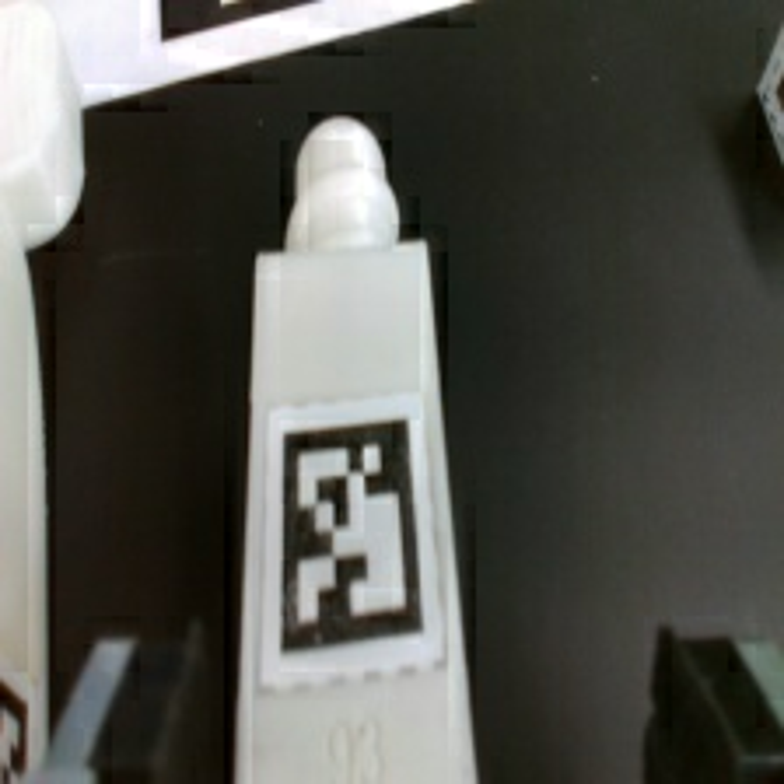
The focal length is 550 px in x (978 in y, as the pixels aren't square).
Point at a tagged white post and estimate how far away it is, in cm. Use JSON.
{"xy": [351, 386], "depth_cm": 8.7}
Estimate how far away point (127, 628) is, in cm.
10.6
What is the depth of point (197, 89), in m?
0.156
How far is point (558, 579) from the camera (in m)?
0.111
